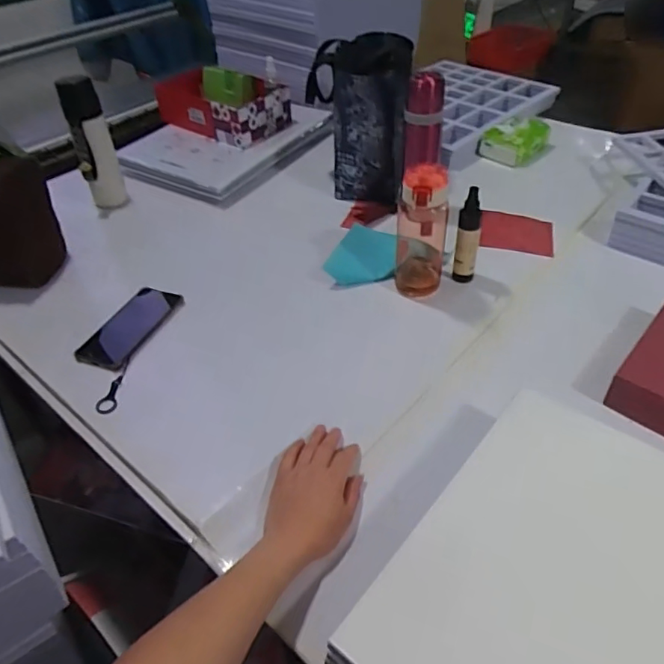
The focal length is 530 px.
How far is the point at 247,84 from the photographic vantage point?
4.206ft

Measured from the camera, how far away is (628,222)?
0.91 m

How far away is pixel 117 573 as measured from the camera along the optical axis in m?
1.06

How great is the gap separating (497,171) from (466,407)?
2.326 feet

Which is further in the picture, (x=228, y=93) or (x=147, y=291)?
(x=228, y=93)

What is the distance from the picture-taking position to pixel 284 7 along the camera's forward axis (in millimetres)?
1218

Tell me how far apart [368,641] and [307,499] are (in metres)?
0.14

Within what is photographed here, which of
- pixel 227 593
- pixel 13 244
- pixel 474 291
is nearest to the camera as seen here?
pixel 227 593

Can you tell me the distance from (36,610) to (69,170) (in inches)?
31.61

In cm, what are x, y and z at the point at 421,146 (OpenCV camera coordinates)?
(15.7, -32.5, 93.8)

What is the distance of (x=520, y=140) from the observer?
115.0 cm

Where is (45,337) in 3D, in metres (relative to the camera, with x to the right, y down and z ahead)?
(-0.481, 0.009, 0.897)

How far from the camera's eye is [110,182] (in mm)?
1118

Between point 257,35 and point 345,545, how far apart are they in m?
1.23

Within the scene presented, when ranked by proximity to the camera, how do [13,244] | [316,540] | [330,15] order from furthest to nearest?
[330,15] > [13,244] > [316,540]

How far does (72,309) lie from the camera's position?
3.067 ft

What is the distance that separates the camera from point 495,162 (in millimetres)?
1179

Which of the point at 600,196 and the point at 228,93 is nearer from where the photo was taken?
the point at 600,196

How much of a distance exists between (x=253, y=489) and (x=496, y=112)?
1102mm

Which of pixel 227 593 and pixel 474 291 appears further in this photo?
pixel 474 291

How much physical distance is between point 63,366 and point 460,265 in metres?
0.66

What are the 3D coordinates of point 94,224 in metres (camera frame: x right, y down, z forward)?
(-0.481, -0.217, 1.083)

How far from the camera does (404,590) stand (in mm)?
455
